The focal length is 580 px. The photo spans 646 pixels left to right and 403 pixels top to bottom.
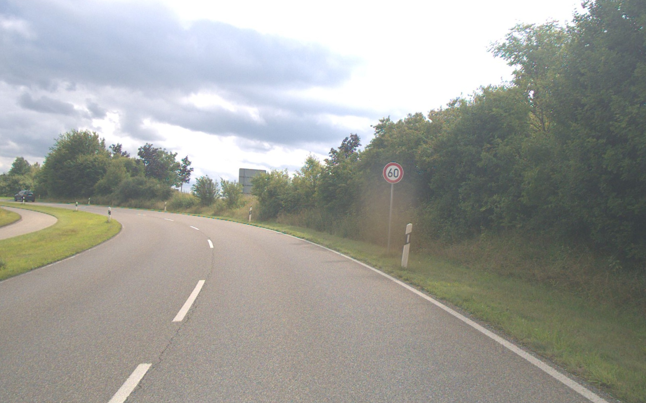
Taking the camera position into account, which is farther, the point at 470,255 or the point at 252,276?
the point at 470,255

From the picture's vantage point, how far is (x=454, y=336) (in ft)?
21.7

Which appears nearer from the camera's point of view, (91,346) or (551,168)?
(91,346)

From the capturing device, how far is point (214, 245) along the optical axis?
19600 mm

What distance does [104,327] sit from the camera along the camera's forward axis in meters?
7.14

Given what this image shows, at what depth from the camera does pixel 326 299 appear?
9047mm

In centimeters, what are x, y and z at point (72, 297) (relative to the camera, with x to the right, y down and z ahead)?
(-402, 147, 928)

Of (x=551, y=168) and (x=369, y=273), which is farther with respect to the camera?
(x=551, y=168)

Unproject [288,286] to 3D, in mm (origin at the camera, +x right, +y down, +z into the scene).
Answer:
(-617, 1463, 10438)

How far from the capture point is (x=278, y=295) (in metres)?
9.43

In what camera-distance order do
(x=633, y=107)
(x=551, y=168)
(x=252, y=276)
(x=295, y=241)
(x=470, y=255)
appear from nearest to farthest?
(x=633, y=107), (x=252, y=276), (x=551, y=168), (x=470, y=255), (x=295, y=241)

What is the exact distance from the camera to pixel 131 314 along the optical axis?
26.2 feet

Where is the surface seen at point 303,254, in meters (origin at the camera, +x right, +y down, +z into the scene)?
(-0.56, 1.46, 16.62)

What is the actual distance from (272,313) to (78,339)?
8.18 ft

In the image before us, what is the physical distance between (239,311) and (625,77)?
24.5 ft

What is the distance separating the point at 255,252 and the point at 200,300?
8035mm

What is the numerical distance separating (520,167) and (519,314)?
28.2 feet

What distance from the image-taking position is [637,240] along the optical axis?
35.6 ft

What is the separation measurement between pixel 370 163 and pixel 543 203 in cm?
1136

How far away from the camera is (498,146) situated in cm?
1606

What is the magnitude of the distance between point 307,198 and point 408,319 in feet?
101

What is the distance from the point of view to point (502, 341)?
6.28 m

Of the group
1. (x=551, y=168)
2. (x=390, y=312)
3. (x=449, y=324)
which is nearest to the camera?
(x=449, y=324)
